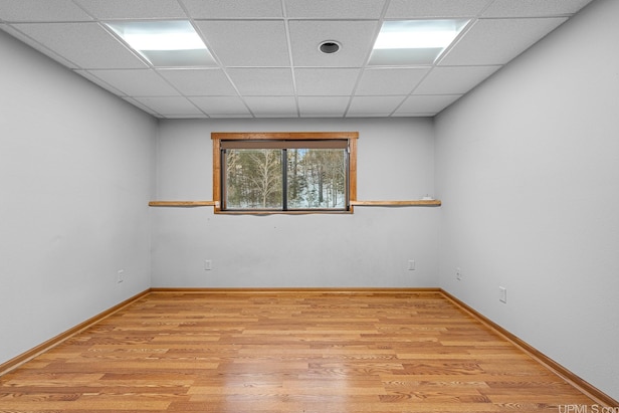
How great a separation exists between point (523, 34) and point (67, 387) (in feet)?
13.1

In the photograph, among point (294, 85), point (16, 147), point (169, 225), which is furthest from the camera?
point (169, 225)

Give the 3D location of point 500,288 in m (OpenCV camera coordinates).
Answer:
(1.72, 0.74, 3.14)

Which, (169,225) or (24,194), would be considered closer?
(24,194)

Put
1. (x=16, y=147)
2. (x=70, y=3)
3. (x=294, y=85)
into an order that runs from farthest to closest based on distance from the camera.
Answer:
(x=294, y=85) > (x=16, y=147) > (x=70, y=3)

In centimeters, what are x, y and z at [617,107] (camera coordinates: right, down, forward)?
(181, -58, 206)

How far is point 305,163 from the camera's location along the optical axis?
15.5 feet

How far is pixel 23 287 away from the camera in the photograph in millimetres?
2604

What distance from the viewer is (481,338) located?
3042mm

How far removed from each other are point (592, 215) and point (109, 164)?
4.17m

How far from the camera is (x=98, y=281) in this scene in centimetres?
349

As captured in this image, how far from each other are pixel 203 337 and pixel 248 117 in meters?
2.75

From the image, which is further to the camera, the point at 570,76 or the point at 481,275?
the point at 481,275

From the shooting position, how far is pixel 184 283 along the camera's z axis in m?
4.54

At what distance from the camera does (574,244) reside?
233cm

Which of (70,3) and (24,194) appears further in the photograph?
(24,194)

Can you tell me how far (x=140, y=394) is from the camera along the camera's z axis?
2.22 m

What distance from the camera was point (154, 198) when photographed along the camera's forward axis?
15.1 feet

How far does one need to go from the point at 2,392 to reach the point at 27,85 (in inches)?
85.6

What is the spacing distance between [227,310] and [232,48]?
263 cm

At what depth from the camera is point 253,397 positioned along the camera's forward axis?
218 cm

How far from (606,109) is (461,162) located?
69.2 inches

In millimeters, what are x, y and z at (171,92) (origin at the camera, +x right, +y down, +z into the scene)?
(-1443, -1185, 3609)
